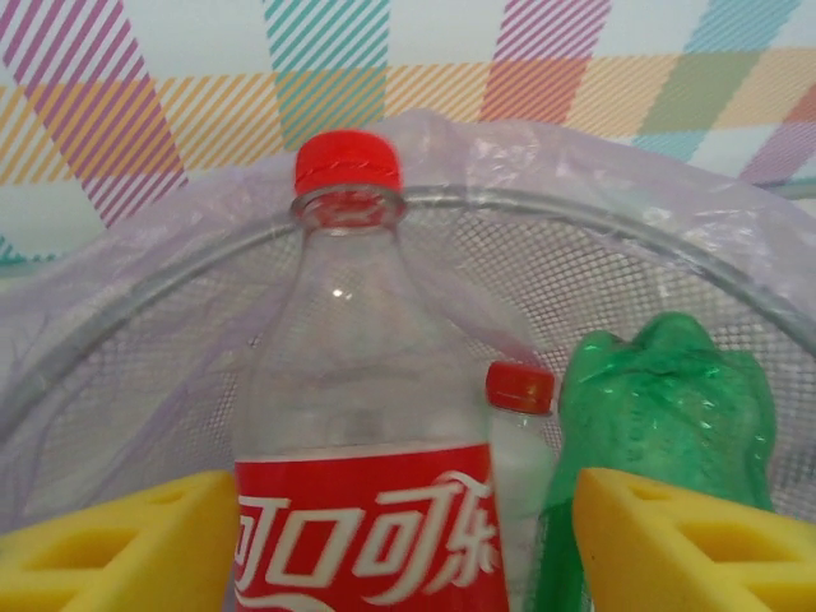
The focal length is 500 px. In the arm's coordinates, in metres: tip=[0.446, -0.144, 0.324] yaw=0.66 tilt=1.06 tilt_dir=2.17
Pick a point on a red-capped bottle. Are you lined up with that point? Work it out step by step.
Red-capped bottle: at (364, 472)
Going straight down, the gripper lands at: (401, 506)
Gap right in the image ≈ -0.008 m
Gap up in the image ≈ 0.006 m
Image right, in the arm's axes = (cos(yaw), sin(yaw)) = (cos(0.66), sin(0.66)) = (0.790, 0.613)
Image up, in the arm's axes = (-sin(yaw), cos(yaw)) = (-0.613, 0.790)
Move = gap right × image right + gap up × image up = -0.008 × (0.790, 0.613) + 0.006 × (-0.613, 0.790) = (-0.010, 0.000) m
Goal = tip + move = (0.446, -0.144) + (-0.010, 0.000) = (0.436, -0.144) m
Length of the move = √((-0.010)² + 0.000²) = 0.010 m
Lined up (within 0.02 m)? 0.010 < 0.02, so yes
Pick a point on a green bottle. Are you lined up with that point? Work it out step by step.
Green bottle: at (664, 407)
Going straight down, the gripper lands at: (401, 506)
Gap right in the image ≈ 0.075 m
Gap up in the image ≈ 0.032 m
Image right, in the arm's axes = (cos(yaw), sin(yaw)) = (cos(0.66), sin(0.66)) = (0.790, 0.613)
Image up, in the arm's axes = (-sin(yaw), cos(yaw)) = (-0.613, 0.790)
Move = gap right × image right + gap up × image up = 0.075 × (0.790, 0.613) + 0.032 × (-0.613, 0.790) = (0.040, 0.071) m
Goal = tip + move = (0.446, -0.144) + (0.040, 0.071) = (0.486, -0.073) m
Length of the move = √(0.040² + 0.071²) = 0.081 m
Lined up (within 0.02 m)? 0.081 ≥ 0.02, so no
